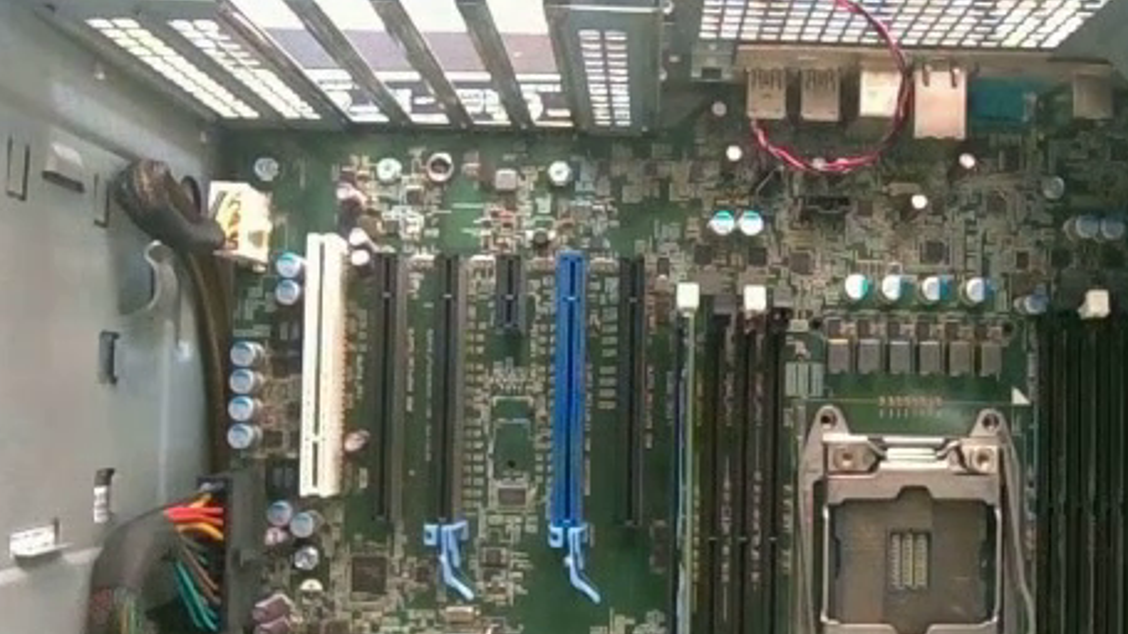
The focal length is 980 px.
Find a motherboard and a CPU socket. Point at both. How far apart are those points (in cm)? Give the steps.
Motherboard: pixel (628, 432), depth ≈ 33.4 cm
CPU socket: pixel (908, 548), depth ≈ 33.6 cm
Gap across the image ≈ 10.4 cm
Depth gap = 33.6 - 33.4 = 0.2 cm
Total distance = sqrt(gap across the image^2 + depth gap^2) = sqrt(10.4^2 + 0.2^2) = 10.4 cm
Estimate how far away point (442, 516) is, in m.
0.327
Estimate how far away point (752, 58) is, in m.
0.316
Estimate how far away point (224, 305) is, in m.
0.331
